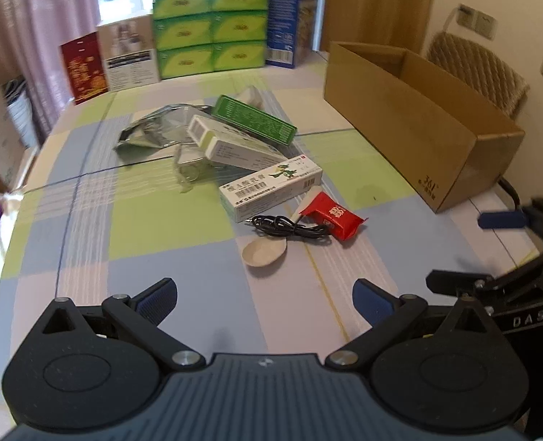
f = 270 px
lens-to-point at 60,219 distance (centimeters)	29.0
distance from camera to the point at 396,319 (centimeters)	7.7
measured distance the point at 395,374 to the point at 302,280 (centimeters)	21.3
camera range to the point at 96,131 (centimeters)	42.2
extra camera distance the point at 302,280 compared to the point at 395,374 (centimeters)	21.2
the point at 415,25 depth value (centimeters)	73.9
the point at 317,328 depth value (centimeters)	23.1
